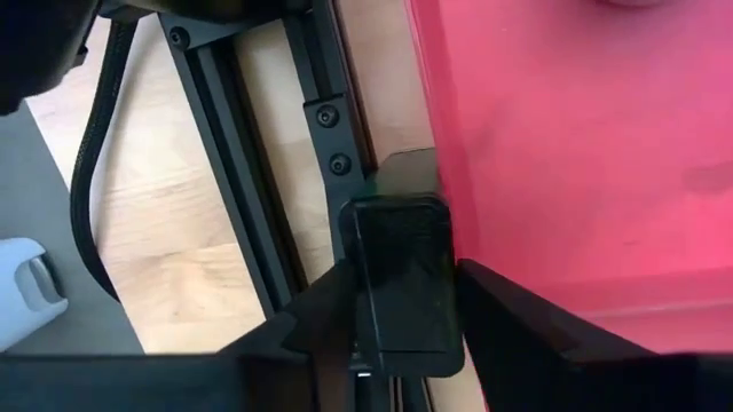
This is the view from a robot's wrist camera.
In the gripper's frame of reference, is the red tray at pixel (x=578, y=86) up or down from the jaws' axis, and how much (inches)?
Move the gripper 2.0 inches up.
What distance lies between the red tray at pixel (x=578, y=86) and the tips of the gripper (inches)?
Around 4.4 inches, I'd say.
